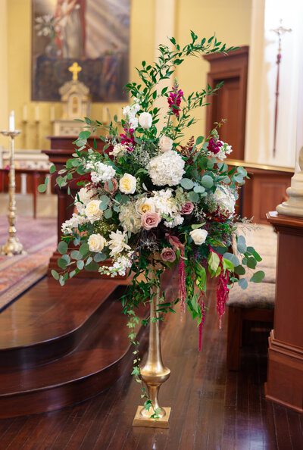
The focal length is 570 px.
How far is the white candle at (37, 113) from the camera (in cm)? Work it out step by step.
Opposite edges: (37, 105), (37, 122)
Actual size ≈ 37.2 cm
Size in the image = 122 - 105 = 17 px
Depth = focal length · actual size / size in the image = 570 · 37.2 / 17 = 1247.3 cm
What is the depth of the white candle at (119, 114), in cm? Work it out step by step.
Opposite edges: (119, 107), (119, 121)
Actual size ≈ 32.1 cm
Size in the image = 121 - 107 = 14 px
Depth = focal length · actual size / size in the image = 570 · 32.1 / 14 = 1306.9 cm
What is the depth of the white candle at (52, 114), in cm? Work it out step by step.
Opposite edges: (52, 105), (52, 122)
Actual size ≈ 36.3 cm
Size in the image = 122 - 105 = 17 px
Depth = focal length · actual size / size in the image = 570 · 36.3 / 17 = 1217.1 cm
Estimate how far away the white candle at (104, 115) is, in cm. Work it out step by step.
Opposite edges: (104, 106), (104, 123)
Actual size ≈ 36.2 cm
Size in the image = 123 - 106 = 17 px
Depth = focal length · actual size / size in the image = 570 · 36.2 / 17 = 1213.8 cm
